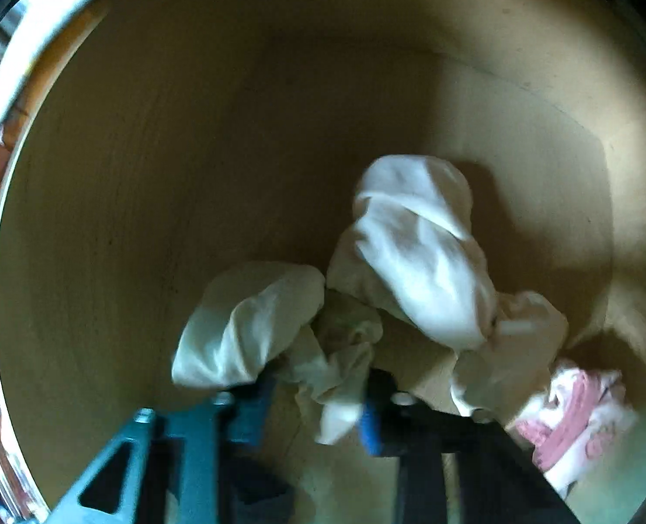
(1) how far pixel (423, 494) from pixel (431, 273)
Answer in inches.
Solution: 2.9
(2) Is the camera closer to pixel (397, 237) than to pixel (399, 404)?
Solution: Nope
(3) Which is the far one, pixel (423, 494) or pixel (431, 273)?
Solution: pixel (431, 273)
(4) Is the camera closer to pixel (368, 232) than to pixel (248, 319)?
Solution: Nope
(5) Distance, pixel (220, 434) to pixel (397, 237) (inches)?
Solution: 3.5
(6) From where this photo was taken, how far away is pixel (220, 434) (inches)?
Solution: 2.2
